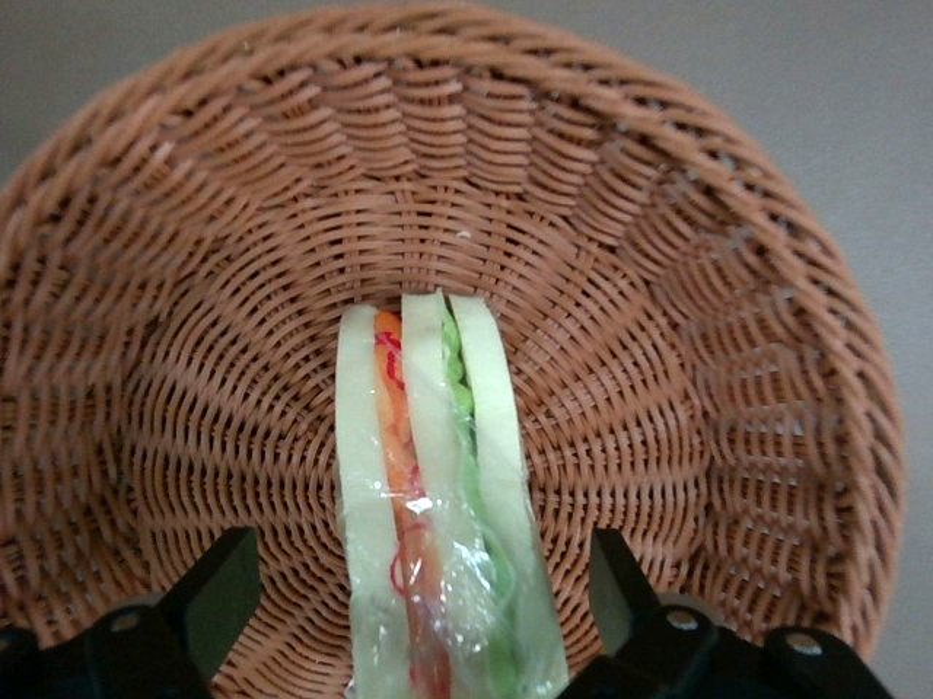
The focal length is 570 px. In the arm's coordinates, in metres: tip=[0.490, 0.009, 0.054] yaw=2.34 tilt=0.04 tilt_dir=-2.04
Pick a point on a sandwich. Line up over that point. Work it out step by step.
Sandwich: pixel (436, 494)
Spot straight below the gripper: (428, 537)
Gap right in the image ≈ 0.003 m
Gap up in the image ≈ 0.016 m
Image right, in the arm's axes = (cos(yaw), sin(yaw)) = (cos(2.34), sin(2.34)) = (-0.696, 0.718)
Image up, in the arm's axes = (-sin(yaw), cos(yaw)) = (-0.718, -0.696)
Move = gap right × image right + gap up × image up = 0.003 × (-0.696, 0.718) + 0.016 × (-0.718, -0.696) = (-0.014, -0.009) m
Goal = tip + move = (0.490, 0.009) + (-0.014, -0.009) = (0.476, 0.000) m
Length of the move = √((-0.014)² + (-0.009)²) = 0.017 m
Lined up already (within 0.02 m)? 0.017 < 0.02, so yes
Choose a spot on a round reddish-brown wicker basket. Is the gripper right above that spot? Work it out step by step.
Round reddish-brown wicker basket: pixel (219, 291)
Spot straight below the gripper: (428, 537)
Gap right in the image ≈ -0.078 m
Gap up in the image ≈ 0.072 m
Image right, in the arm's axes = (cos(yaw), sin(yaw)) = (cos(2.34), sin(2.34)) = (-0.696, 0.718)
Image up, in the arm's axes = (-sin(yaw), cos(yaw)) = (-0.718, -0.696)
Move = gap right × image right + gap up × image up = -0.078 × (-0.696, 0.718) + 0.072 × (-0.718, -0.696) = (0.003, -0.106) m
Goal = tip + move = (0.490, 0.009) + (0.003, -0.106) = (0.493, -0.097) m
Length of the move = √(0.003² + (-0.106)²) = 0.106 m
Lined up (within 0.02 m)? 0.106 ≥ 0.02, so no
